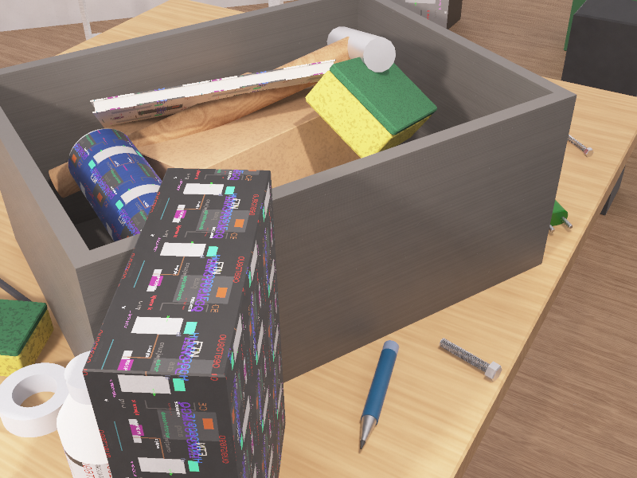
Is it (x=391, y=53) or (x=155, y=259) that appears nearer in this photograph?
(x=155, y=259)

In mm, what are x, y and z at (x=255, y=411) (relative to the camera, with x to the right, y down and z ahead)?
(-33, 90, 401)

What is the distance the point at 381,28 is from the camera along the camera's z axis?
78.1cm

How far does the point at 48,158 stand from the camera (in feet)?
2.32

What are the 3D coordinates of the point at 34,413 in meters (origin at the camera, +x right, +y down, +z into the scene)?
(-0.202, 0.124, 0.549)

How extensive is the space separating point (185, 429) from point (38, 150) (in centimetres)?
44.8

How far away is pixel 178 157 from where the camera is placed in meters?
0.59

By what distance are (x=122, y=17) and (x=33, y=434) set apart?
10.109 ft

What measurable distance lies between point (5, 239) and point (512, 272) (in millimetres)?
481

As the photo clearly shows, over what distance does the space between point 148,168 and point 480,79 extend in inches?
11.89

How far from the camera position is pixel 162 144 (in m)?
0.62

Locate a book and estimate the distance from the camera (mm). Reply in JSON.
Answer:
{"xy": [201, 93], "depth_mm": 576}

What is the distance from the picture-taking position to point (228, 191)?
1.359ft

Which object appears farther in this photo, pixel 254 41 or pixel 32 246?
pixel 254 41

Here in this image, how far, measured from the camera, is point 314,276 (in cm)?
55.0

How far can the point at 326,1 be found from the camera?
0.78 meters

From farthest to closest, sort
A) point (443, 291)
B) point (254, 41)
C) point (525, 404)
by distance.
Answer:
point (525, 404), point (254, 41), point (443, 291)

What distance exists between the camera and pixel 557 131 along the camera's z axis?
2.017 feet
